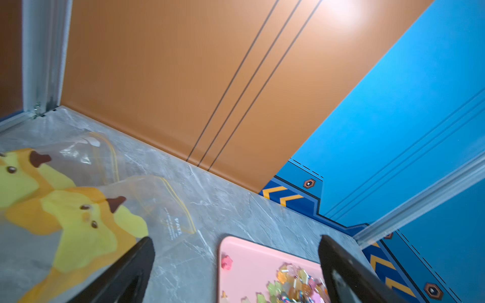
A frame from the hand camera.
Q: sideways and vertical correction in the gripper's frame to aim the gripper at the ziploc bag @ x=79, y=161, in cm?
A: Left 28.8 cm, down 7.2 cm.
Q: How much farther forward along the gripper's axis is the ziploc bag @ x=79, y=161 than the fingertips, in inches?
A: 8.1 in.
